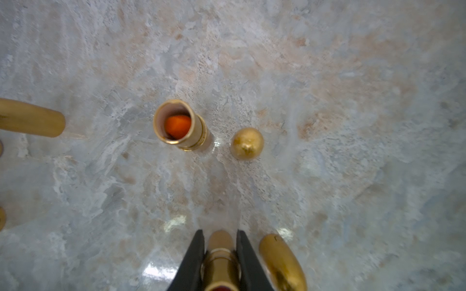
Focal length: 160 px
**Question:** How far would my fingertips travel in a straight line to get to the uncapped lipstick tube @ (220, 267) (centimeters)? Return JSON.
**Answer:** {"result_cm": 2.2}

